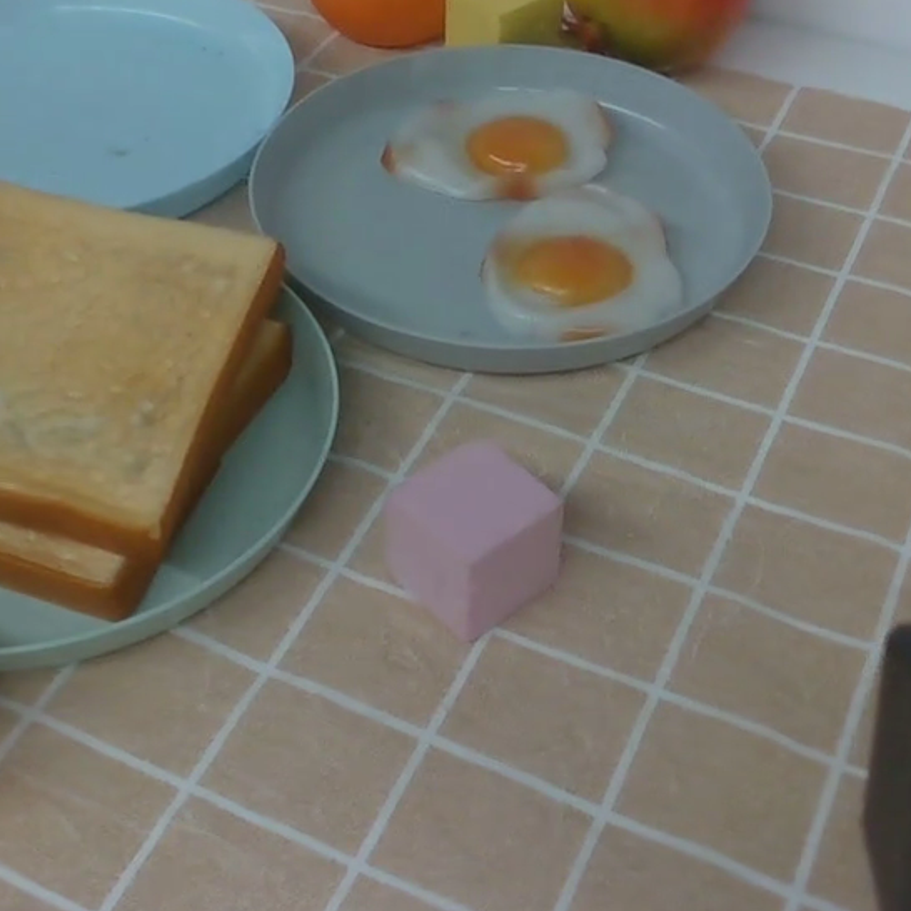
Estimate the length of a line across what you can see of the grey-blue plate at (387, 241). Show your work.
Real size ≈ 18.4 cm
Opposite edges: (252, 209), (770, 209)
Size in pixels = 770 - 252 = 518 px
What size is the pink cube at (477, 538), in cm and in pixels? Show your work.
Real size ≈ 4.9 cm
Opposite edges: (410, 477), (538, 594)
Size in pixels = √((538 - 410)² + (594 - 477)²) = 173 px
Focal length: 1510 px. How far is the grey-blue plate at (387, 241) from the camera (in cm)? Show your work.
Depth = focal length · real size / size in pixels = 1510 · 18.4 / 518 = 53.6 cm
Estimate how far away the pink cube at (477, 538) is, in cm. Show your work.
Depth = focal length · real size / size in pixels = 1510 · 4.9 / 173 = 42.8 cm
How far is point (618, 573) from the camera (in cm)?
43.2
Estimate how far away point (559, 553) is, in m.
0.438
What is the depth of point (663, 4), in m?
0.591
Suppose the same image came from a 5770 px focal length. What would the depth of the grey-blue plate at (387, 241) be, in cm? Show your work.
Depth = focal length · real size / size in pixels = 5770 · 18.4 / 518 = 205.0 cm
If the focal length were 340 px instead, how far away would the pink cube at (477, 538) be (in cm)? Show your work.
Depth = focal length · real size / size in pixels = 340 · 4.9 / 173 = 9.6 cm
